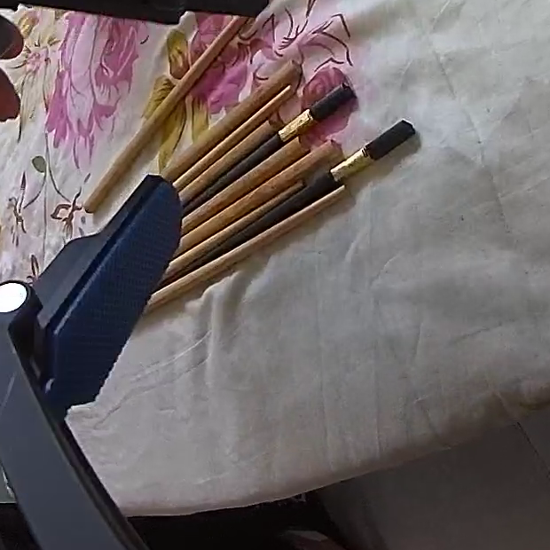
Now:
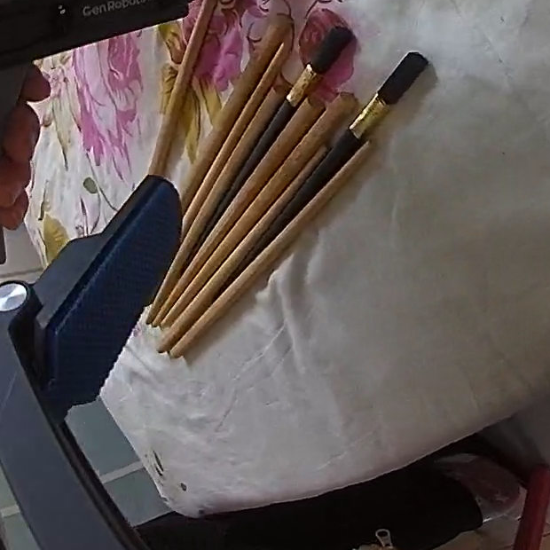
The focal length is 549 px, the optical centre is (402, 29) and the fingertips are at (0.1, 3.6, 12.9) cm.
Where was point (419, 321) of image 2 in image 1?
[347, 353]
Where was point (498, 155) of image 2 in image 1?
[458, 219]
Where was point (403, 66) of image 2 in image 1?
[393, 130]
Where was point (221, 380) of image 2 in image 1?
[118, 377]
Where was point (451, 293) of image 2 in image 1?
[386, 331]
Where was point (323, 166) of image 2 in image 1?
[293, 199]
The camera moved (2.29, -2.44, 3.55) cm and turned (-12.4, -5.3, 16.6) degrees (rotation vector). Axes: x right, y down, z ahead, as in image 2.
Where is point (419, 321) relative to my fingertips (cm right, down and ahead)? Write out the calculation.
Match in image 1: (347, 353)
Lens distortion: too large to triangulate
Estimated depth ~ 19.5 cm
Right of the camera ~ 0.7 cm
Down from the camera ~ 11.6 cm
From the fingertips = (right, down, depth) - fingertips = (0.7, 11.6, 19.5) - (0.1, 3.6, 12.9) = (0.6, 8.0, 6.6) cm
Between the fingers? no
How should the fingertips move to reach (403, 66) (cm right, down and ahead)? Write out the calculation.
Match in image 1: (393, 130)
Lens distortion: small
Without the rotation = (393, 130) rotated by (12.4, 5.3, -16.6) degrees = (455, 3)
Disparity in y = 3 - 66 = -63 px
Pixels from centre = 3 - 29 = -26 px
Depth = (focal length * move down - pixels from centre * move ahead) / disparity = (549 * (-2.44) - (-26) * 3.55) / (-63) = (-1339.56 - (-92.3)) / (-63) = -1247.26 / (-63) = 19.8 cm
Right of the camera = (x - centre x) * depth / focal length = (403 - 402) * 19.8 / 549 = 0.0 cm
Down from the camera = (y - centre y) * depth / focal length = (66 - 29) * 19.8 / 549 = 1.3 cm
From the fingertips = (right, down, depth) - fingertips = (0.0, 1.3, 19.8) - (0.1, 3.6, 12.9) = (-0.1, -2.3, 6.9) cm
Between the fingers? no
